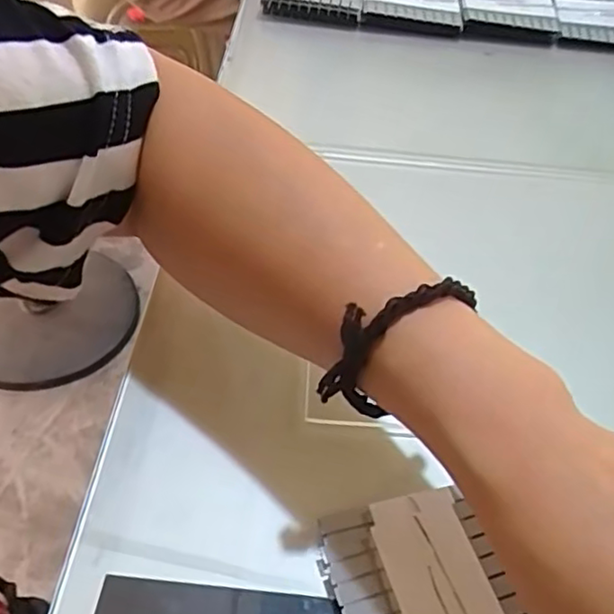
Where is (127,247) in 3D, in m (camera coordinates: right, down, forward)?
(-0.383, -0.125, 1.406)

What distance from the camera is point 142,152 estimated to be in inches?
10.19

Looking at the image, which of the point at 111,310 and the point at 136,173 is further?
the point at 111,310

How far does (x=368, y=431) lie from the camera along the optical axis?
0.29m

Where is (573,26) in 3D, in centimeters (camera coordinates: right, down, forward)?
(23.0, -24.1, 56.1)

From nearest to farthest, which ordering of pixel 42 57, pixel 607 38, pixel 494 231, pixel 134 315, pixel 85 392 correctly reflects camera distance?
pixel 42 57
pixel 494 231
pixel 607 38
pixel 85 392
pixel 134 315

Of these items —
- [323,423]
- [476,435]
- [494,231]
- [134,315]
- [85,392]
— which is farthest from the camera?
[134,315]

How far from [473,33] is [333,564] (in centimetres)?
46.6

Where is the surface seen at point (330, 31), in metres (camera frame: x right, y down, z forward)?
(0.020, -0.228, 0.548)

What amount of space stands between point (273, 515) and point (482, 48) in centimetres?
44.6

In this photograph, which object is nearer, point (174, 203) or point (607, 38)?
point (174, 203)

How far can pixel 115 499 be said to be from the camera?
0.853 ft

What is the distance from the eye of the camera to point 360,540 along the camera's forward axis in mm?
247

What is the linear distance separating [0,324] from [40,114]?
3.852ft

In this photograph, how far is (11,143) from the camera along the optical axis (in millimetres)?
220

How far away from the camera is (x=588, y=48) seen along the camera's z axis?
21.81 inches

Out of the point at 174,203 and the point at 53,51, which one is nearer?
the point at 53,51

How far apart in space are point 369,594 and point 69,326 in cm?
116.2

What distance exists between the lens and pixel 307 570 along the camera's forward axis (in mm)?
244

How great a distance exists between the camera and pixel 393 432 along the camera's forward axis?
0.944ft

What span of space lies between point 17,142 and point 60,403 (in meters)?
1.07

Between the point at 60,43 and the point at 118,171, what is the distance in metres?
0.05

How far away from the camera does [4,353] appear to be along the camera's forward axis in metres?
1.24
